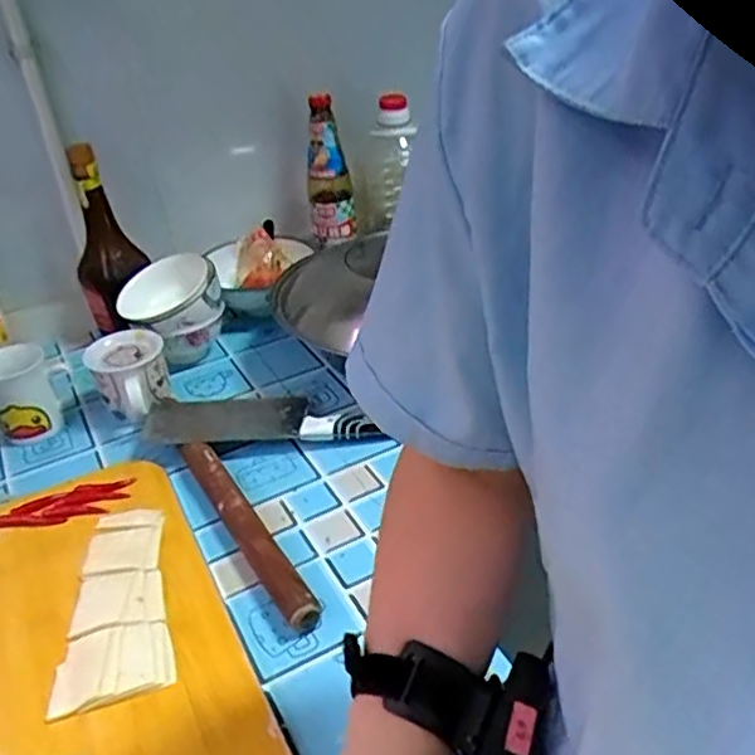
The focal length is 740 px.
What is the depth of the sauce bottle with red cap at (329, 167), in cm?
109.5
